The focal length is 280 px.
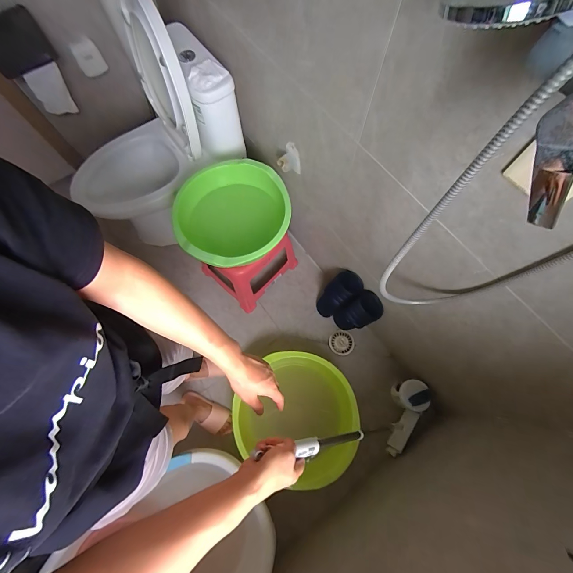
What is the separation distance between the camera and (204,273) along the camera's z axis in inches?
50.56

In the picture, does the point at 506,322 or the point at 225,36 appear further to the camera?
the point at 225,36

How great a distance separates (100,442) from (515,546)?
0.71m

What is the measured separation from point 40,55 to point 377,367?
5.804ft

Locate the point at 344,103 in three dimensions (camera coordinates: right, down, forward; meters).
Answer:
(0.126, -0.401, 0.622)

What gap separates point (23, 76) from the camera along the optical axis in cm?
105.0

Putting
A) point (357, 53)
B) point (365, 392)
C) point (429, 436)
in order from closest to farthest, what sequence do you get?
point (357, 53) → point (429, 436) → point (365, 392)

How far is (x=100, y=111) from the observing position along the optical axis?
1.23 metres

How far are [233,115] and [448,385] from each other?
1.22 m

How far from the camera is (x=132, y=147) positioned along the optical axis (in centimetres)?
110.4

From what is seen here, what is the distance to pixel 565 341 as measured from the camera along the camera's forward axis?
520 mm

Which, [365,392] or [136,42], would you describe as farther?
[365,392]

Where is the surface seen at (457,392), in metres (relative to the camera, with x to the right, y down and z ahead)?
(0.612, 0.381, 1.016)

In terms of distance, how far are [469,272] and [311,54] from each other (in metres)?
0.58

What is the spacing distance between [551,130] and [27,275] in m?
0.46

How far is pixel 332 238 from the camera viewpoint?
109.0cm

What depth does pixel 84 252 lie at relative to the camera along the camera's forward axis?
0.27m

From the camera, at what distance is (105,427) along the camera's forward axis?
32.0 cm

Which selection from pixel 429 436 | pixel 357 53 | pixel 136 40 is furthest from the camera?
pixel 429 436

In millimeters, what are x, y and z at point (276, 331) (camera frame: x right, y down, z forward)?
(-48, 208, 1312)

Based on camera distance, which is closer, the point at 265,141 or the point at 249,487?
the point at 249,487

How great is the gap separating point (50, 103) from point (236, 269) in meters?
1.03

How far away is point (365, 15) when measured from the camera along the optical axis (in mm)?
454
